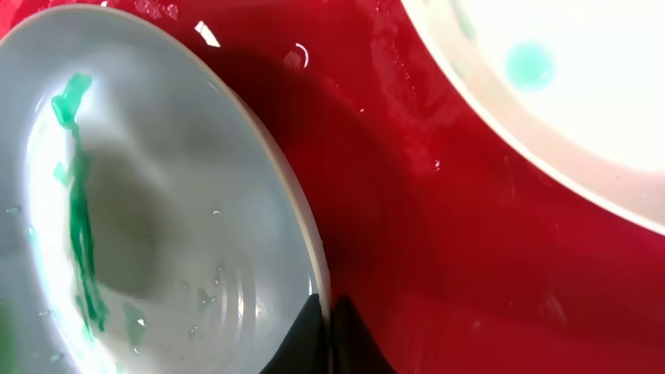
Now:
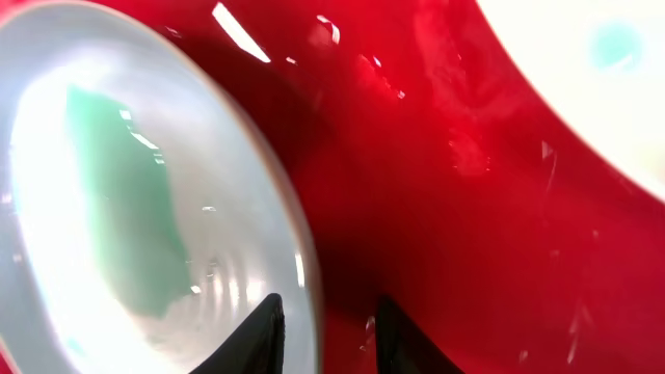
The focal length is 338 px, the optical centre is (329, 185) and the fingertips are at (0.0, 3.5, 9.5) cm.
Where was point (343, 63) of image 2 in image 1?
[313, 84]
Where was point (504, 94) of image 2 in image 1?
[445, 106]
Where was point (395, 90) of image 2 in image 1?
[357, 107]
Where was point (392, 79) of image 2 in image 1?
[354, 97]
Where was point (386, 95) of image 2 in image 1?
[350, 110]
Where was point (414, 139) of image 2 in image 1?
[374, 146]
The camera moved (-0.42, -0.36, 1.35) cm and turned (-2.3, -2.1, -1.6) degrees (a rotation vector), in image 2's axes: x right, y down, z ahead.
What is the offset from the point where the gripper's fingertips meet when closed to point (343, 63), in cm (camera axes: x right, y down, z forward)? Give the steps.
Match in image 1: (313, 84)
Lens distortion: small
Without the rotation = (313, 84) rotated by (2.3, 2.1, 1.6) degrees = (328, 69)
Shift in x = 328 - 343 = -15 px
Pixels from centre = 328 - 329 = -1 px
Depth = (focal length × move right - pixels from centre × move ahead) / shift = (338 × (-0.42) - (-1) × 1.35) / (-15) = (-141.96 - (-1.35)) / (-15) = -140.61 / (-15) = 9.4 cm
Right of the camera = (x - centre x) × depth / focal length = (343 - 329) × 9.4 / 338 = 0.4 cm
Down from the camera = (y - centre y) × depth / focal length = (63 - 185) × 9.4 / 338 = -3.4 cm
Offset = (right, down, depth) - fingertips = (0.4, -3.4, 9.4) - (0.0, 3.5, 9.5) = (0.4, -6.9, -0.1) cm
Between the fingers? no
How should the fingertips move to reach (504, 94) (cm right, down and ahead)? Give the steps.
Match in image 1: (445, 106)
Lens distortion: small
Without the rotation = (445, 106) rotated by (2.3, 2.1, 1.6) degrees = (463, 94)
Shift in x = 463 - 504 = -41 px
Pixels from centre = 463 - 329 = 134 px
Depth = (focal length × move right - pixels from centre × move ahead) / shift = (338 × (-0.42) - 134 × 1.35) / (-41) = (-141.96 - 180.9) / (-41) = -322.86 / (-41) = 7.9 cm
Right of the camera = (x - centre x) × depth / focal length = (504 - 329) × 7.9 / 338 = 4.1 cm
Down from the camera = (y - centre y) × depth / focal length = (94 - 185) × 7.9 / 338 = -2.1 cm
Offset = (right, down, depth) - fingertips = (4.1, -2.1, 7.9) - (0.0, 3.5, 9.5) = (4.1, -5.6, -1.6) cm
Between the fingers? no
